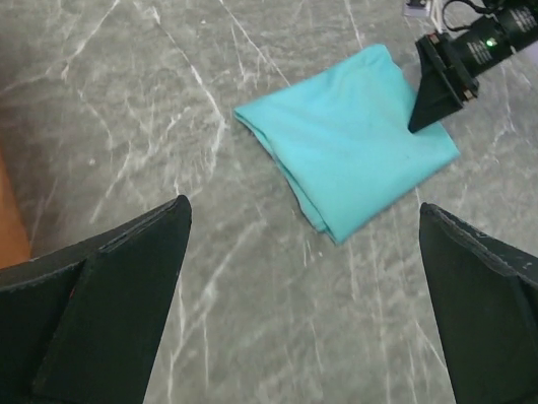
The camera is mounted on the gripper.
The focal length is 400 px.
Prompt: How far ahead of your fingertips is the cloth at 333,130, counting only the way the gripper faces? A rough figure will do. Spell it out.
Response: two hundred sixty-two millimetres

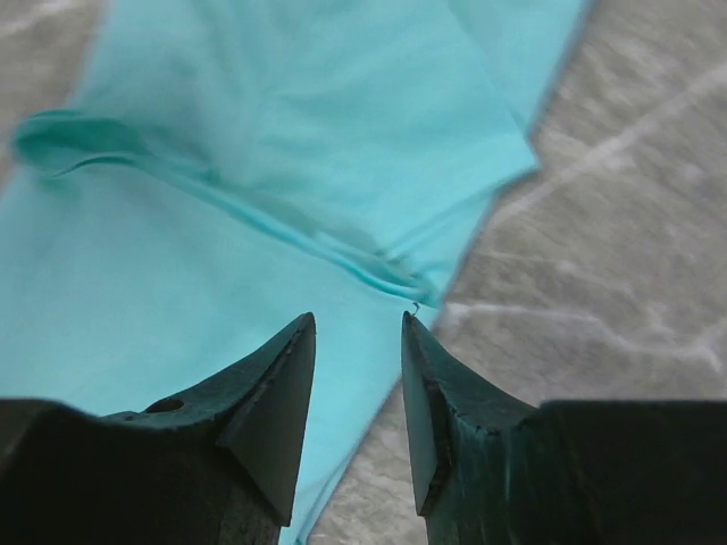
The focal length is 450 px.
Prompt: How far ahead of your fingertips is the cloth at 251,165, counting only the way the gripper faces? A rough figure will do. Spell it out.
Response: one hundred twenty-two millimetres

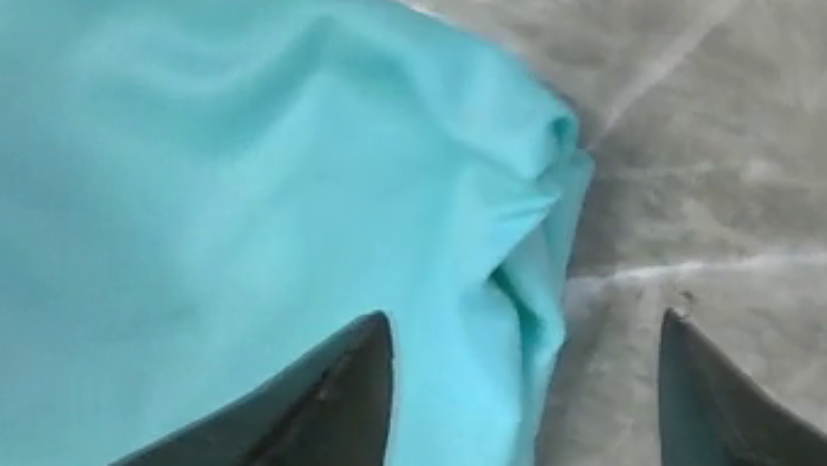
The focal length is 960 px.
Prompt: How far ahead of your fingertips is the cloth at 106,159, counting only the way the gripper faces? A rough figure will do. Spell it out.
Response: one hundred fourteen millimetres

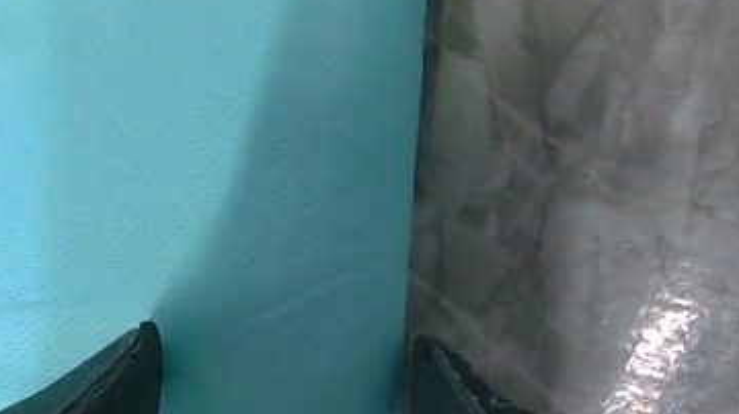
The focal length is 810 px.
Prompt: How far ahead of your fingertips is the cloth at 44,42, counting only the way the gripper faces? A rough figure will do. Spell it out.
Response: forty-eight millimetres

